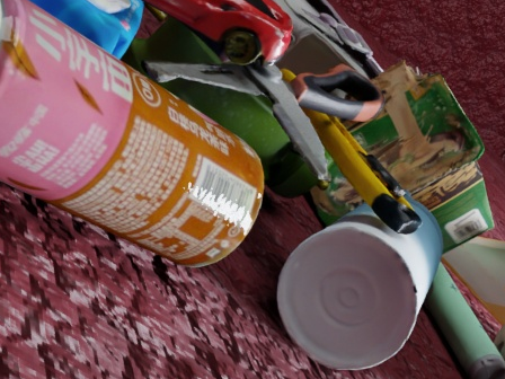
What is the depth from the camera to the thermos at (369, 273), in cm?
56.1
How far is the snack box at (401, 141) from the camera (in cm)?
74.0
